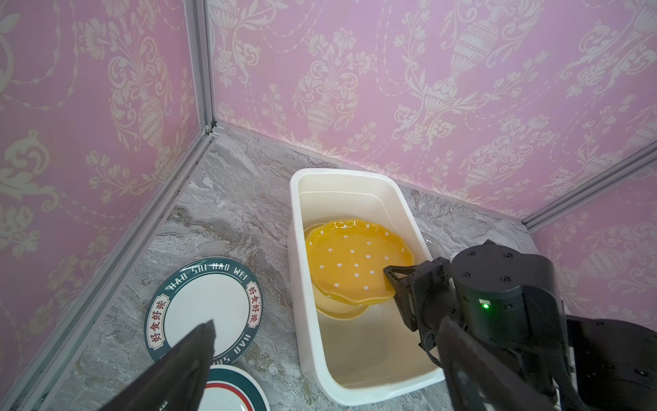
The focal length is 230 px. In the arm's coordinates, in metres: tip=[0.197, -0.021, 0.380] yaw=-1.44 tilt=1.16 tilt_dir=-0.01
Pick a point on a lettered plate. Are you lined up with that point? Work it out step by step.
Lettered plate: at (202, 306)
Spot straight below the gripper: (253, 383)
Error right in the image ≈ -0.105 m
Error up in the image ≈ 0.104 m
Image right, in the arm's axes = (cos(yaw), sin(yaw)) = (cos(-1.44), sin(-1.44)) = (0.130, -0.991)
Image up, in the arm's axes = (-sin(yaw), cos(yaw)) = (0.991, 0.130)
Move = error right · image right + error up · image up = -0.105 · (0.130, -0.991) + 0.104 · (0.991, 0.130) = (0.089, 0.118) m
New position = tip + move = (0.197, -0.021) + (0.089, 0.118) = (0.286, 0.097) m
Length of the move = √(0.089² + 0.118²) = 0.148 m
Lined up (within 0.02 m)? 0.148 ≥ 0.02, so no
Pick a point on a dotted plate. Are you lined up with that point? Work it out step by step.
Dotted plate: at (351, 263)
Spot straight below the gripper: (253, 383)
Error right in the image ≈ 0.128 m
Error up in the image ≈ 0.152 m
Image right, in the arm's axes = (cos(yaw), sin(yaw)) = (cos(-1.44), sin(-1.44)) = (0.130, -0.991)
Image up, in the arm's axes = (-sin(yaw), cos(yaw)) = (0.991, 0.130)
Move = error right · image right + error up · image up = 0.128 · (0.130, -0.991) + 0.152 · (0.991, 0.130) = (0.167, -0.107) m
New position = tip + move = (0.197, -0.021) + (0.167, -0.107) = (0.364, -0.128) m
Length of the move = √(0.167² + (-0.107)²) = 0.198 m
Lined up (within 0.02 m)? 0.198 ≥ 0.02, so no
